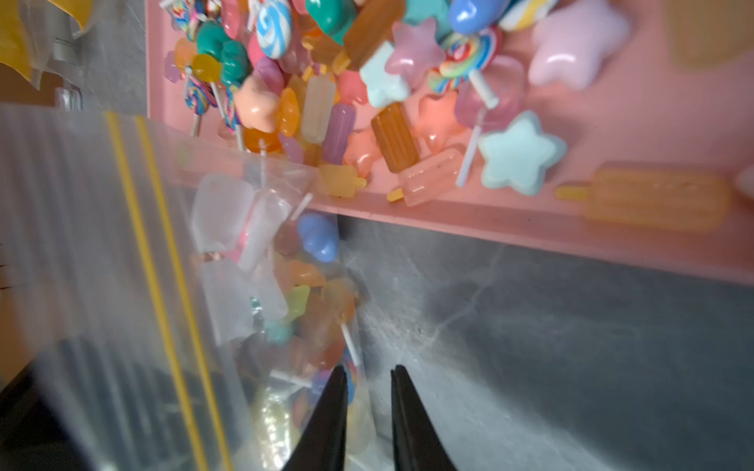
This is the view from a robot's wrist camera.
Give me the depth of the pink tray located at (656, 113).
0.074 metres

Estimate the sideways and vertical offset of the pink tray from the gripper's line of sight.
0.081 metres to the right and 0.082 metres up

